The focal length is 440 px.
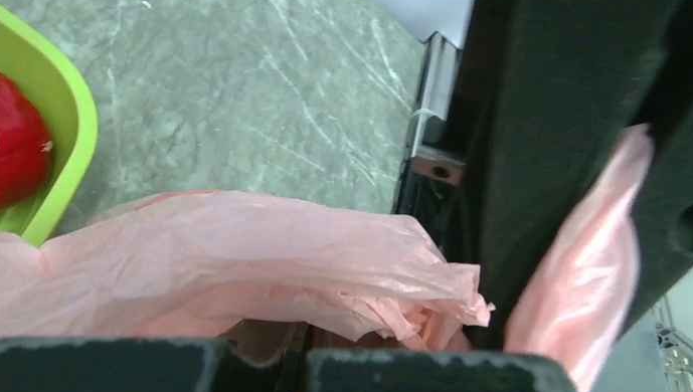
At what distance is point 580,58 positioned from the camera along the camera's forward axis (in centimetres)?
6.9

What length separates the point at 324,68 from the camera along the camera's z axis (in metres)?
0.469

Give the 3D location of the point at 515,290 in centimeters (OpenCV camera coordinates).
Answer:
(3.4, 1.9, 8.8)

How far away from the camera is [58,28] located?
313 mm

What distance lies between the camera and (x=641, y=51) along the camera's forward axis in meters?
0.065

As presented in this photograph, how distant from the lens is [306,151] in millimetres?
400

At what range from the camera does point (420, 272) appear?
9.0 cm

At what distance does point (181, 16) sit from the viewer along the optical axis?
1.263 ft

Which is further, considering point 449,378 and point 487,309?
point 487,309

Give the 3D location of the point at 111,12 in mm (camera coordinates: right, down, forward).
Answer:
(-186, -145, 345)

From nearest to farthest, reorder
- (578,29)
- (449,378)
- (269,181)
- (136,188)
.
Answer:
(449,378), (578,29), (136,188), (269,181)

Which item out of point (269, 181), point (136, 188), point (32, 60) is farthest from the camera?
point (269, 181)

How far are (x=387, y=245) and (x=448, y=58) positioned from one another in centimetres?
59.7

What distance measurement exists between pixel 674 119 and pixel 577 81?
0.054 feet

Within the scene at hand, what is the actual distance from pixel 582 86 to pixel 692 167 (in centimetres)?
2.2

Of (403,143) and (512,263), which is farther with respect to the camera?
(403,143)

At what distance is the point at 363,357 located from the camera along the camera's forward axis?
0.033 meters

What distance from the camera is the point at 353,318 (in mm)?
88

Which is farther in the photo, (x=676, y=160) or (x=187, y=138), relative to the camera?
(x=187, y=138)

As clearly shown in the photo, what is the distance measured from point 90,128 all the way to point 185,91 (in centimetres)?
14.9

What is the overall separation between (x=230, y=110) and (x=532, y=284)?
1.081ft

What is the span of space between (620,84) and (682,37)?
0.012 metres

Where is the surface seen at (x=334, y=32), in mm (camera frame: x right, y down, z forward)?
(-14, -188, 509)
